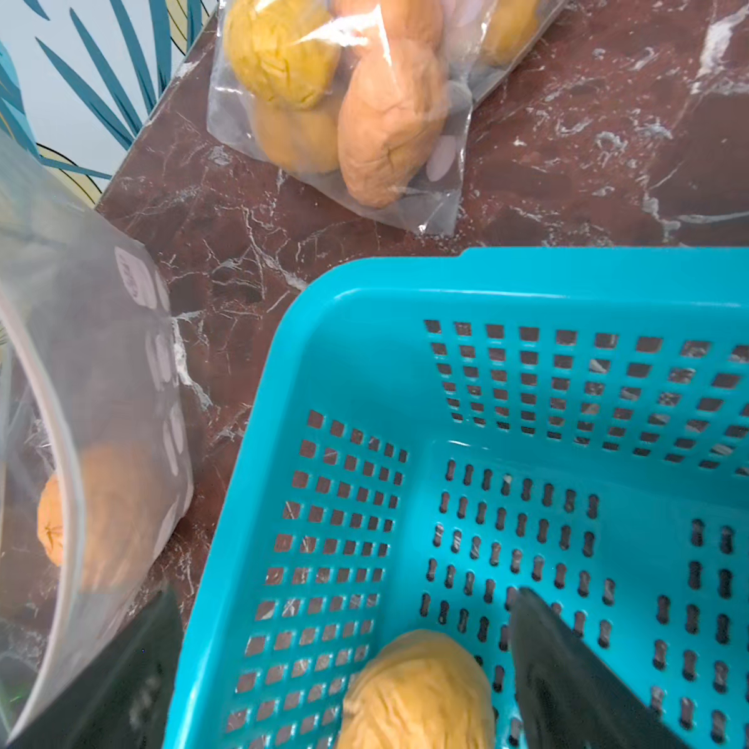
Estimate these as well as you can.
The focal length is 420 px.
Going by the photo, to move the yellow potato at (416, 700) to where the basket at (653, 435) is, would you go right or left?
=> right
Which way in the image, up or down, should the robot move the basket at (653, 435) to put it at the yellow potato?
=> down
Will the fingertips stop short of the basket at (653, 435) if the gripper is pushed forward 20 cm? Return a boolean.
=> False
